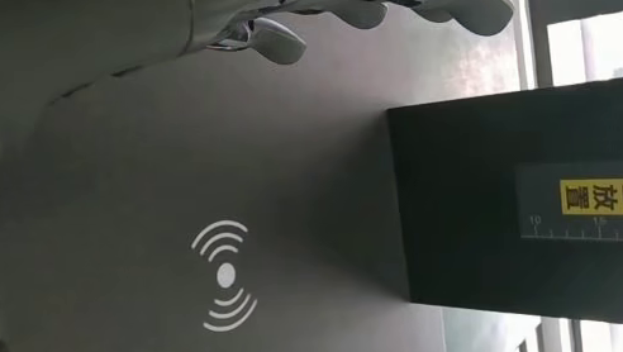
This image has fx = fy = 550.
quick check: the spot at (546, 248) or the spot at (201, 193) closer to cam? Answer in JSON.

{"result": "spot at (201, 193)"}

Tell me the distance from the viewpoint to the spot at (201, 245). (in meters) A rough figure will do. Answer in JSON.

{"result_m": 0.26}

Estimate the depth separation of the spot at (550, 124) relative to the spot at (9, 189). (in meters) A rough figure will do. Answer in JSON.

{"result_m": 0.12}

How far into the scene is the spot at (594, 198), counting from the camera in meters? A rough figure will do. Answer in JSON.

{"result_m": 0.30}

